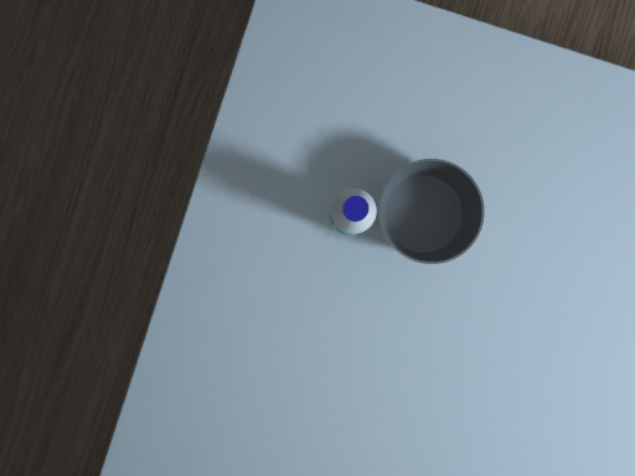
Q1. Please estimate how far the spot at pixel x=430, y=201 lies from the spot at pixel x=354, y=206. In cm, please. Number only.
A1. 19

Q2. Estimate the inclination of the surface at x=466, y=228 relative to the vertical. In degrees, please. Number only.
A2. 12

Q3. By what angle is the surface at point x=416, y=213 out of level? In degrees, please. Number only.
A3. 0

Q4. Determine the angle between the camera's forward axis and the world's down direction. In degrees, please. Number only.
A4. 1

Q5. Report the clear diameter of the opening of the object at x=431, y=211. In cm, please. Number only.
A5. 13

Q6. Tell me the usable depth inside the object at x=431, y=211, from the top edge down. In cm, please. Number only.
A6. 6

